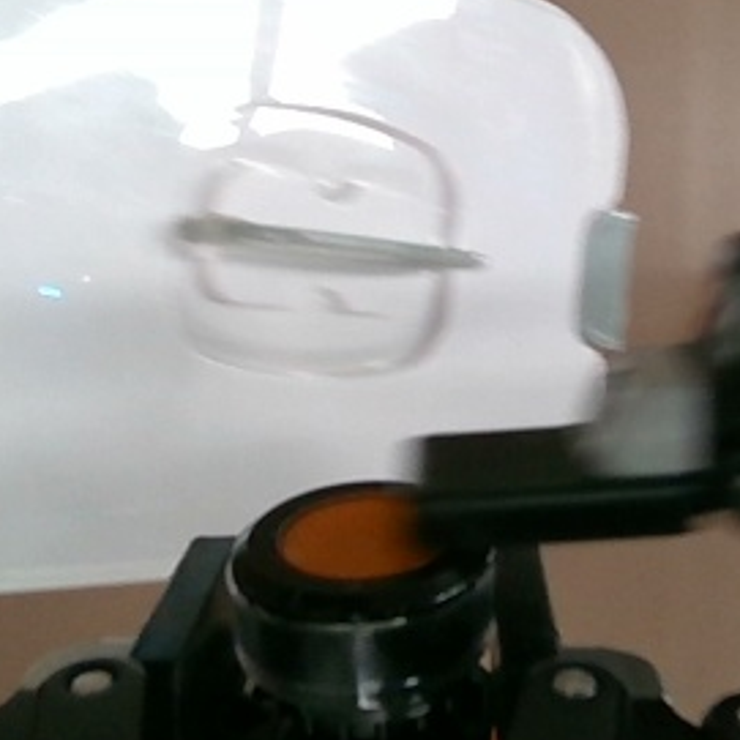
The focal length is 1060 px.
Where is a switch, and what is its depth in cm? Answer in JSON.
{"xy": [359, 547], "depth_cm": 13.1}
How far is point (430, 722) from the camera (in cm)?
12.5
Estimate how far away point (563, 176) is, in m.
0.47
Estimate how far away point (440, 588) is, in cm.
12.4
